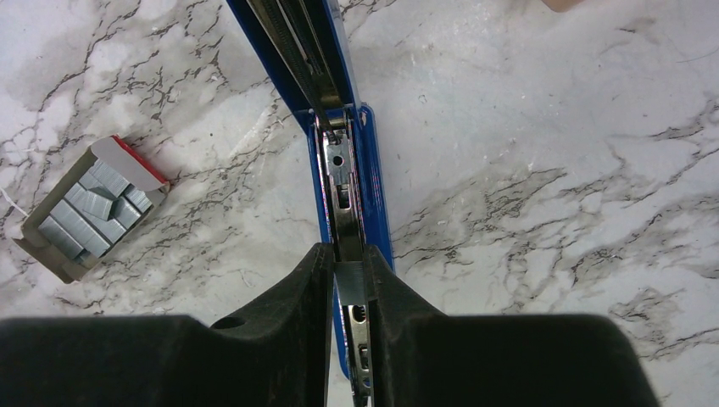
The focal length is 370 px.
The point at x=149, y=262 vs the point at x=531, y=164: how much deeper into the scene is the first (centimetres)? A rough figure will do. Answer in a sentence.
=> Depth difference is 3 cm.
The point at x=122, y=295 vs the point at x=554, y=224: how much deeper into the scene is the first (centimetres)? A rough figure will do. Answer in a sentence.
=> Depth difference is 3 cm.
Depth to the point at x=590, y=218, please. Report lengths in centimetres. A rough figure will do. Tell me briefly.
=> About 18 cm.
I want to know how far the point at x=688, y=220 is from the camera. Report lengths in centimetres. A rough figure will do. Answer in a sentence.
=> I'd say 18 cm.
